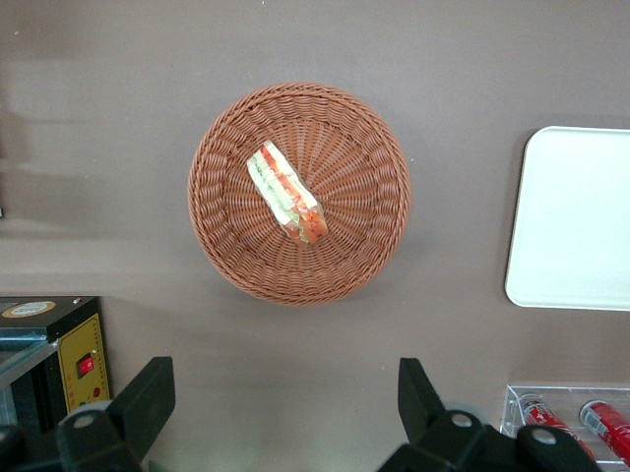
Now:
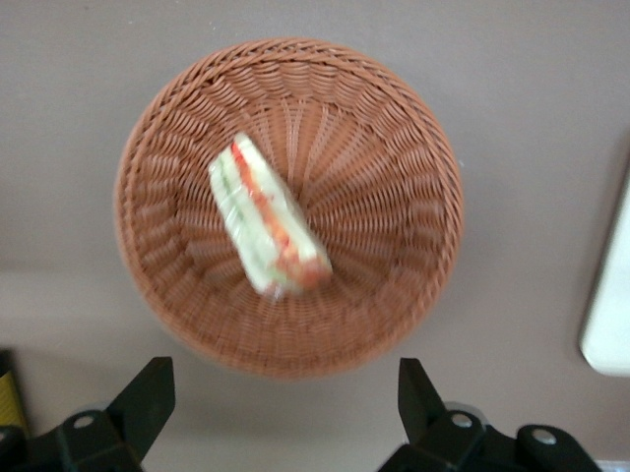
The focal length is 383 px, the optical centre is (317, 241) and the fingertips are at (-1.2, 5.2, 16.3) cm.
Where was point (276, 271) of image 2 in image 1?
[293, 214]
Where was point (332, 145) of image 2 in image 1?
[326, 148]
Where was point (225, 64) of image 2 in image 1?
[260, 98]
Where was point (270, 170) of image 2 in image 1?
[287, 162]
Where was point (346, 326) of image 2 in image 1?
[338, 271]
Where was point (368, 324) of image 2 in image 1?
[352, 268]
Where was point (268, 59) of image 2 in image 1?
[286, 94]
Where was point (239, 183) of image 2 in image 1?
[268, 169]
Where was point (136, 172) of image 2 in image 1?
[203, 163]
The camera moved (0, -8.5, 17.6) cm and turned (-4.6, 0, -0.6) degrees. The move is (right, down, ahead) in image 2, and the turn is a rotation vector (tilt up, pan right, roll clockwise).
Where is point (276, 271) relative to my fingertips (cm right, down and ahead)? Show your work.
Match in image 1: (293, 214)
Lens distortion: small
With the camera's turn undone = (293, 214) rotated by (4.6, 0, 0.6) degrees = (293, 183)
Parallax in y = 183 - 271 = -88 px
Pixels from centre = 183 - 241 = -58 px
Depth = (focal length · move down - pixels from centre · move ahead) / parallax = (383 · (-8.5) - (-58) · 17.6) / (-88) = (-3255.5 - (-1020.8)) / (-88) = -2234.7 / (-88) = 25.4 cm
Right of the camera = (x - centre x) · depth / focal length = (276 - 317) · 25.4 / 383 = -2.7 cm
Down from the camera = (y - centre y) · depth / focal length = (271 - 241) · 25.4 / 383 = 2.0 cm
From the fingertips = (right, down, depth) - fingertips = (-2.7, 2.0, 25.4) - (-1.2, 5.2, 16.3) = (-1.5, -3.2, 9.1) cm
Between the fingers? no
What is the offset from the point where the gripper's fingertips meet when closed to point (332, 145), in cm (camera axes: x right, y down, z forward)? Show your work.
Match in image 1: (326, 148)
Lens distortion: small
With the camera's turn undone = (326, 148) rotated by (4.6, 0, 0.6) degrees = (327, 115)
Parallax in y = 115 - 145 = -30 px
Pixels from centre = 115 - 241 = -126 px
Depth = (focal length · move down - pixels from centre · move ahead) / parallax = (383 · (-8.5) - (-126) · 17.6) / (-30) = (-3255.5 - (-2217.6)) / (-30) = -1037.9 / (-30) = 34.6 cm
Right of the camera = (x - centre x) · depth / focal length = (332 - 317) · 34.6 / 383 = 1.4 cm
Down from the camera = (y - centre y) · depth / focal length = (145 - 241) · 34.6 / 383 = -8.7 cm
From the fingertips = (right, down, depth) - fingertips = (1.4, -8.7, 34.6) - (-1.2, 5.2, 16.3) = (2.6, -13.9, 18.3) cm
Between the fingers? no
